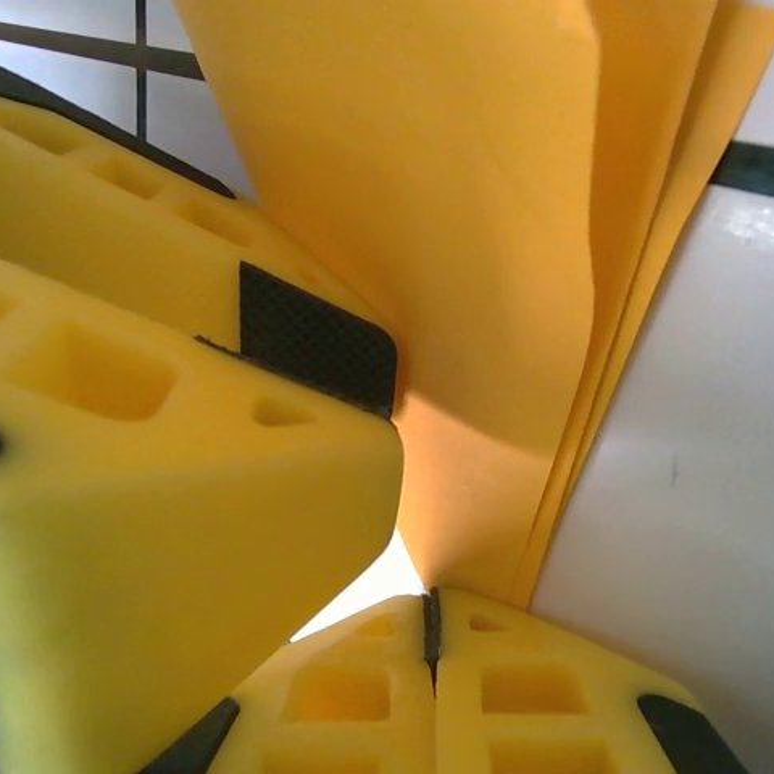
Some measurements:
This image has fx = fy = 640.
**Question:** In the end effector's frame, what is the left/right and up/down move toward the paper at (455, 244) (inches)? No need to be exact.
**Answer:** 0 inches to the right and 2 inches up

